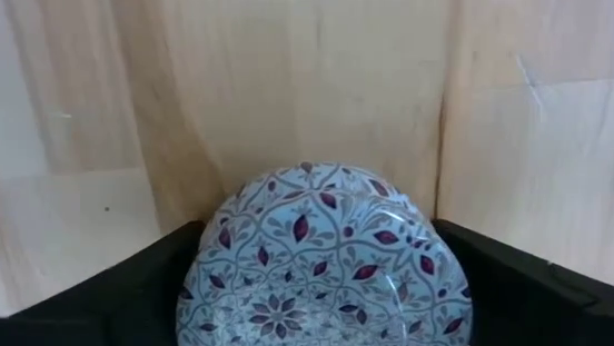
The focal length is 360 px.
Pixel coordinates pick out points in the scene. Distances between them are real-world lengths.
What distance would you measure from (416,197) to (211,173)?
2.27 inches

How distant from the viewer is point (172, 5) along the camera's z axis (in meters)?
0.09

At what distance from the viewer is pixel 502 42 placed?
9.1cm

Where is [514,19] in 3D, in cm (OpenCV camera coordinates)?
(5.0, -3.7, 8.9)

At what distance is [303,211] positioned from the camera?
0.07 meters

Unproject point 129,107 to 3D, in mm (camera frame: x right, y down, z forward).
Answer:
(-46, -17, 92)

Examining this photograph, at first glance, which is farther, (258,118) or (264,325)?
(258,118)

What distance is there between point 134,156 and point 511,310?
0.10 m

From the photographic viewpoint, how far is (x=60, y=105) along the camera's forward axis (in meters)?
0.09

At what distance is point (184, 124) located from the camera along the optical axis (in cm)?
9.4

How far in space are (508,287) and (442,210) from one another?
0.104ft

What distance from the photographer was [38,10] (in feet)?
0.28

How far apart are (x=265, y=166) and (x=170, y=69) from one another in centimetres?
3.5

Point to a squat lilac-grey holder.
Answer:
(322,274)

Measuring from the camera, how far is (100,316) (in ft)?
0.18

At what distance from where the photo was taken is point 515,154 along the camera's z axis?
10.0 centimetres

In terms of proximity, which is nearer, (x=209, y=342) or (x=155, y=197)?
(x=209, y=342)
